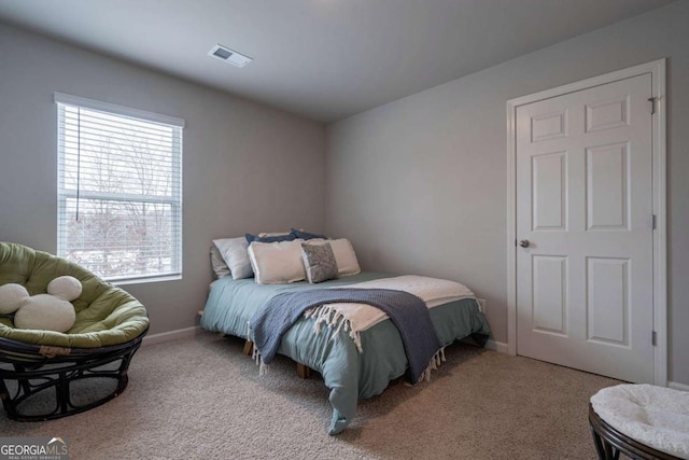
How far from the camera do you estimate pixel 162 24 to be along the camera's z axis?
226 cm

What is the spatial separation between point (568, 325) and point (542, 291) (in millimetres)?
296

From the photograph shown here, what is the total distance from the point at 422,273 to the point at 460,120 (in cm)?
152

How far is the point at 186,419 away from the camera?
5.79ft

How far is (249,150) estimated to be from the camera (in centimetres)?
361

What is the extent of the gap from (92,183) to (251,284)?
1.52m

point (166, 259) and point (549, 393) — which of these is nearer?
point (549, 393)

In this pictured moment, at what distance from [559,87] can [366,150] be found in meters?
1.96

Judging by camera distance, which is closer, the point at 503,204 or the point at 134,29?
the point at 134,29

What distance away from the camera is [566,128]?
2.48 meters

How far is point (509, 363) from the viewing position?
2.54 meters

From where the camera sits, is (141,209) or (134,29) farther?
(141,209)

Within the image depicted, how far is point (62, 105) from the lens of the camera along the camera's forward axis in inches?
99.0

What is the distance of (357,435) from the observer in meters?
1.63

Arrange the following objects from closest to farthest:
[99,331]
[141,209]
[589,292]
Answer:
[99,331] → [589,292] → [141,209]

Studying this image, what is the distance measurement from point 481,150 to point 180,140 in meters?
2.80

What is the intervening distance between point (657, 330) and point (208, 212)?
367 centimetres

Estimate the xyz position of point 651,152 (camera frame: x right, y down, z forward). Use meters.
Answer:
(2.00, -0.50, 2.14)

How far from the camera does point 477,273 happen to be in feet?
9.68

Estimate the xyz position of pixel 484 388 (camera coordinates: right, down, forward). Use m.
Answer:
(0.91, 1.02, 2.12)

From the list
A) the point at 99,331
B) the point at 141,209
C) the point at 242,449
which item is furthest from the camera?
the point at 141,209

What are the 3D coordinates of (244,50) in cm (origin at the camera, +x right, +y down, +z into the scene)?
(-78, -141, 258)

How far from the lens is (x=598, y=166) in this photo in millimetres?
2350
